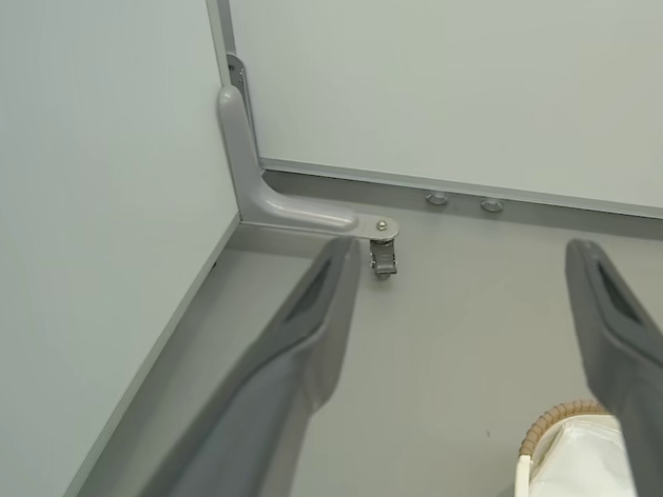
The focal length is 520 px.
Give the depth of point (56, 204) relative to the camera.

17 inches

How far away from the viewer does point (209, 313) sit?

30 inches

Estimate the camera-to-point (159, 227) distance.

23 inches

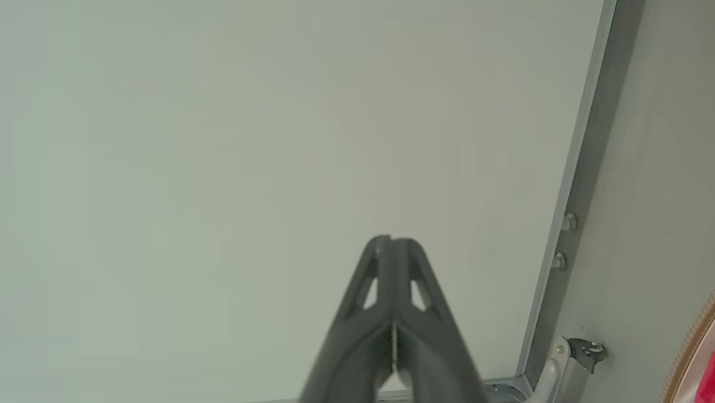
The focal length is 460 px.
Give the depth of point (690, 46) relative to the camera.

25 inches

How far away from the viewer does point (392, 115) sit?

30 inches

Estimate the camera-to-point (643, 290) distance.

29 inches

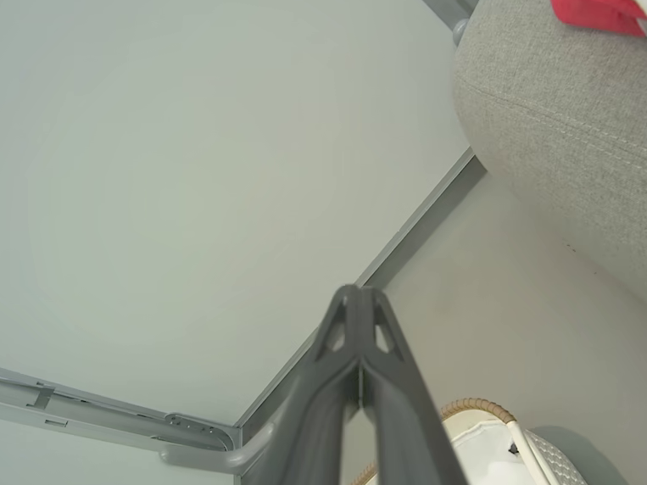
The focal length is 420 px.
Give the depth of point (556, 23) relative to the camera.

11 inches

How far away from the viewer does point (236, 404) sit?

41 inches

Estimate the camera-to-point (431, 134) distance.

30 inches

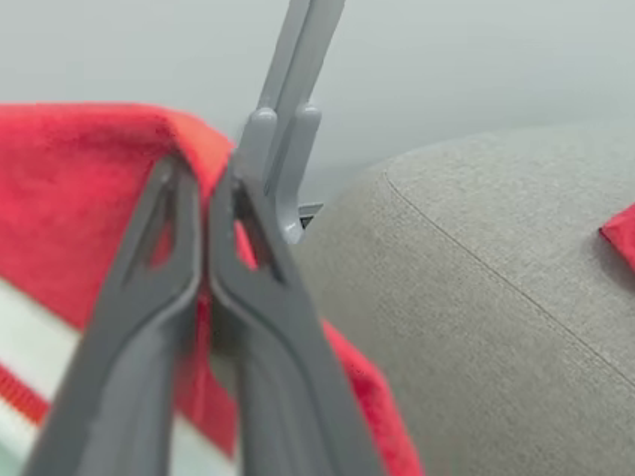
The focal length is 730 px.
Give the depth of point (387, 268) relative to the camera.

23 inches

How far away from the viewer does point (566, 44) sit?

47 inches

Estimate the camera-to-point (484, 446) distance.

21 inches

